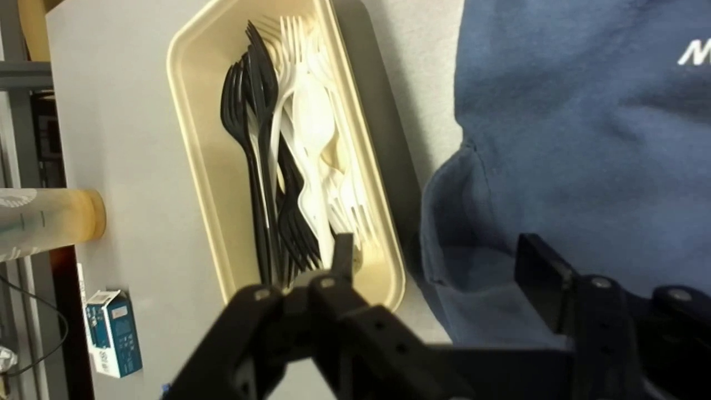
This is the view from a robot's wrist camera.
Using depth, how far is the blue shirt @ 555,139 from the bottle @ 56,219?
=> 20.1 inches
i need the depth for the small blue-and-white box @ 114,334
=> 18.3 inches
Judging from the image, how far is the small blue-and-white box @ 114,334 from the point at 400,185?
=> 15.8 inches
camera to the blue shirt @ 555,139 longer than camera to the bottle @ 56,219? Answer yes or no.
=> no
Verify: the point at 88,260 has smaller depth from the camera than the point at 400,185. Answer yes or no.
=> no
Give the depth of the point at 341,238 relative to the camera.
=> 6.1 inches
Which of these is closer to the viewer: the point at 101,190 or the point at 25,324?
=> the point at 101,190
